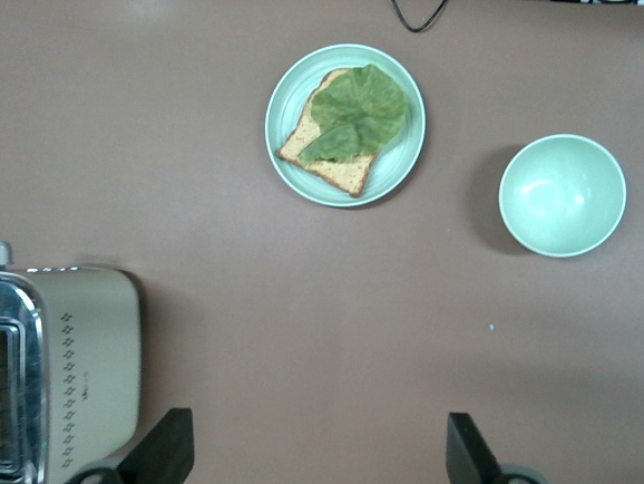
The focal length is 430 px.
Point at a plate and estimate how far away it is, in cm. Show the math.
Location: (301, 80)
Opposite edges: (345, 44), (345, 206)
Size in the image = 206 - 44 = 162 px
Real size: about 20.2 cm
Depth = focal length * real size / size in the image = 430 * 20.2 / 162 = 53.6 cm
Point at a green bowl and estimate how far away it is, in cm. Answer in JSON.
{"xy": [563, 189], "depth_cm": 51.2}
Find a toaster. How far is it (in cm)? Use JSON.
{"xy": [62, 323], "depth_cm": 44.9}
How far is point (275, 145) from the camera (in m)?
0.549
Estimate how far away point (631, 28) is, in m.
0.508
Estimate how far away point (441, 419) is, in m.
0.553
